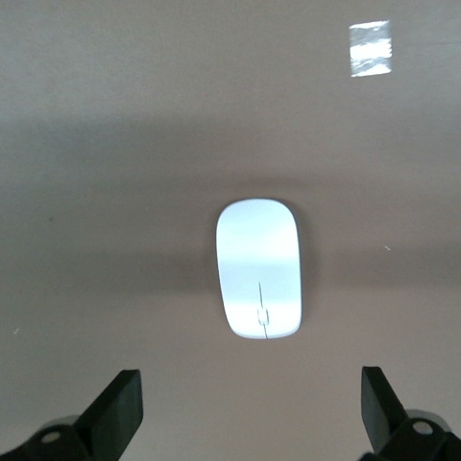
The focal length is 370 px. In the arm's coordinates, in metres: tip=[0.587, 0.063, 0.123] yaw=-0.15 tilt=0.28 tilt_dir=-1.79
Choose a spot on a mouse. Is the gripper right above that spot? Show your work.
Mouse: pixel (257, 237)
Spot straight below the gripper: (265, 263)
Offset right in the image ≈ -0.005 m
Offset up in the image ≈ 0.019 m
Image right, in the arm's axes = (cos(yaw), sin(yaw)) = (cos(-0.15), sin(-0.15)) = (0.989, -0.149)
Image up, in the arm's axes = (-sin(yaw), cos(yaw)) = (0.149, 0.989)
Move = offset right * image right + offset up * image up = -0.005 * (0.989, -0.149) + 0.019 * (0.149, 0.989) = (-0.002, 0.020) m
Goal = tip + move = (0.587, 0.063) + (-0.002, 0.020) = (0.585, 0.083) m
Length of the move = sqrt((-0.002)^2 + 0.020^2) = 0.02010 m
Lined up (within 0.02 m)? 0.02010 >= 0.02, so no
